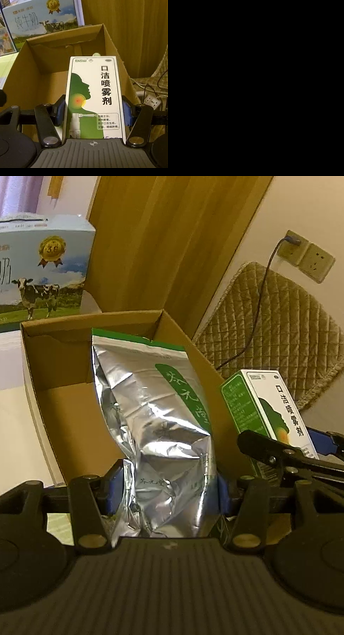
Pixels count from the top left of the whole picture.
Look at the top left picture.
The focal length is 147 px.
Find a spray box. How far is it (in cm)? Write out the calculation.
Position in the image: (95, 94)
Edges: (65, 97), (121, 97)
Size in pixels = 121 - 65 = 56 px
Real size ~ 5.1 cm
Distance from the camera = focal length * real size / size in pixels = 147 * 5.1 / 56 = 13.4 cm
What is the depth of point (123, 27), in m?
0.714
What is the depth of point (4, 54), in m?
0.561
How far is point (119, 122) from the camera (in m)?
0.112
